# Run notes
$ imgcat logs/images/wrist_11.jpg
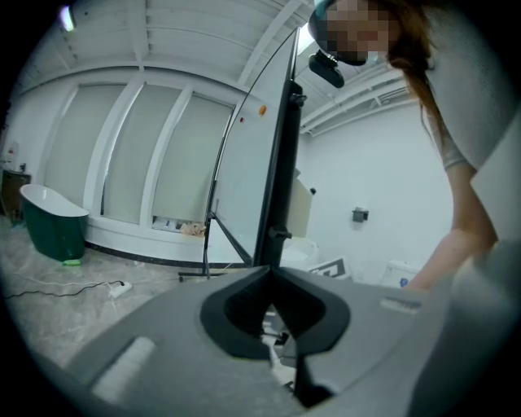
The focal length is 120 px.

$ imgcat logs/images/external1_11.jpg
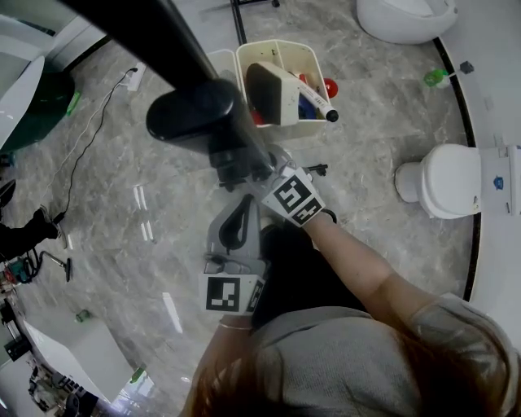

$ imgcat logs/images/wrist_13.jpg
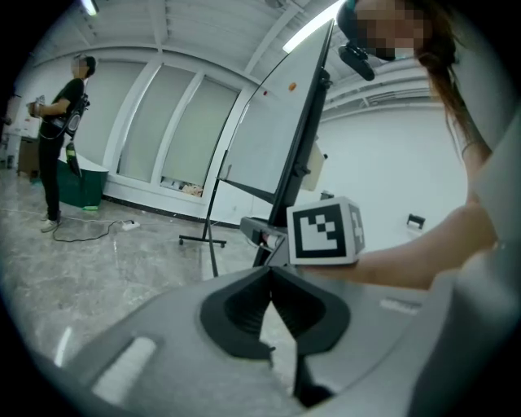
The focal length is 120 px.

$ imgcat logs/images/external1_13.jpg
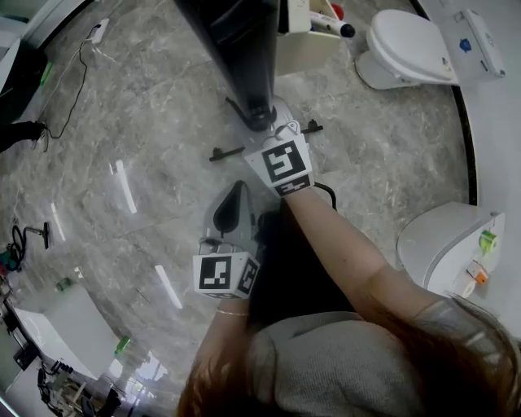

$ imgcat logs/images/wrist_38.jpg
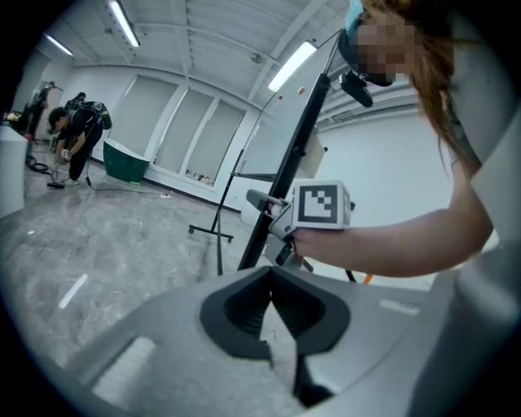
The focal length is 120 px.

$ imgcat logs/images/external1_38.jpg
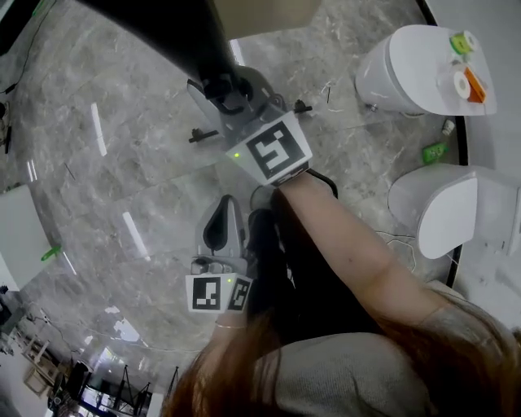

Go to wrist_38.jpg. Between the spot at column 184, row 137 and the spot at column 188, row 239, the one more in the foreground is the spot at column 188, row 239.
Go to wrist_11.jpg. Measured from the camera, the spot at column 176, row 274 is 1.08 m away.
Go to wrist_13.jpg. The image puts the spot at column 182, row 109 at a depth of 1.40 m.
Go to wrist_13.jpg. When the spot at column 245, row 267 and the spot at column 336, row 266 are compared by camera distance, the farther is the spot at column 245, row 267.
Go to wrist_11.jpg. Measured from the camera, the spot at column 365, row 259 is 1.08 m away.
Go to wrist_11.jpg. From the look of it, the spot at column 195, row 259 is 1.34 m from the camera.
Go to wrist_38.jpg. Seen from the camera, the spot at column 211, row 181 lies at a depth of 2.68 m.
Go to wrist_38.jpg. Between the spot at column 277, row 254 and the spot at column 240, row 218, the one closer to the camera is the spot at column 277, row 254.
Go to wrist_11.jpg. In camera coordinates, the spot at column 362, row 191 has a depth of 1.25 m.
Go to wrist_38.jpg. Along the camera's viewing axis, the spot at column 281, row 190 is 0.24 m out.
